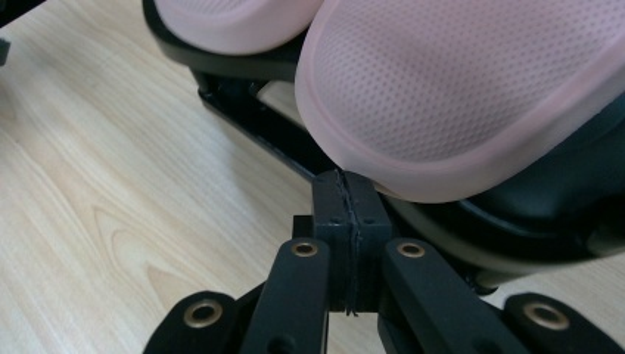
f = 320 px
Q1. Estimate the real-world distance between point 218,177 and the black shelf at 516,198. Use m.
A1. ~0.198 m

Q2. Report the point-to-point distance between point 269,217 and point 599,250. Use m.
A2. ~0.178 m

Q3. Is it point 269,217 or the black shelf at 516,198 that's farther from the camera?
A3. Point 269,217

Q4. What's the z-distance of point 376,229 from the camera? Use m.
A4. ~0.078 m

